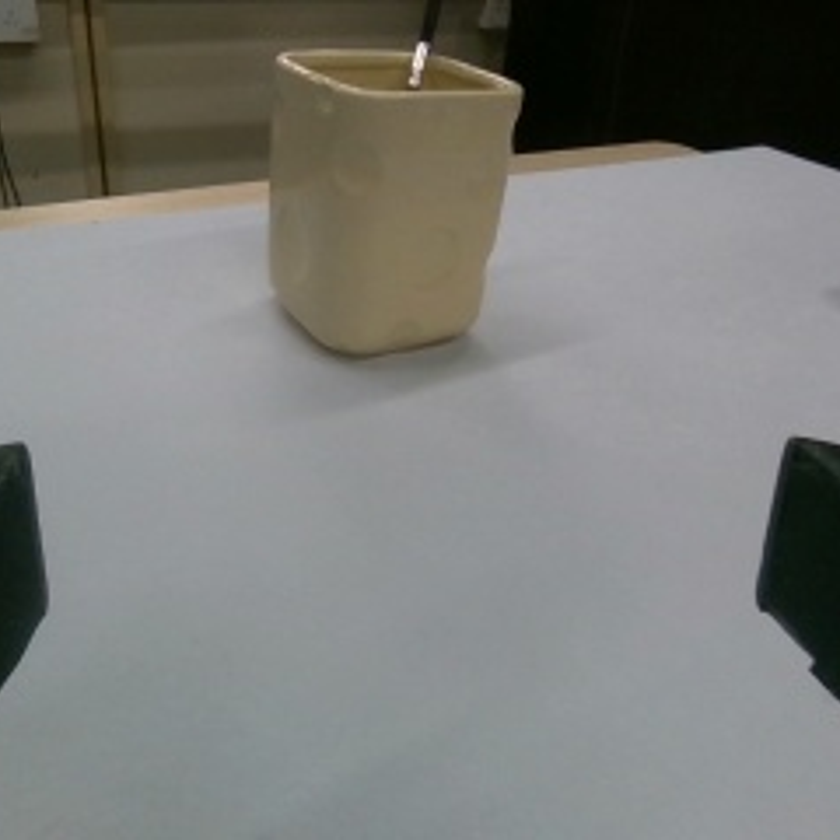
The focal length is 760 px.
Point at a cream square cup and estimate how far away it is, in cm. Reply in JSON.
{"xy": [390, 155], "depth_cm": 27.2}
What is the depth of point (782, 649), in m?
0.213
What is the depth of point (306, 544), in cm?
23.5
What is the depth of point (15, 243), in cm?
40.1
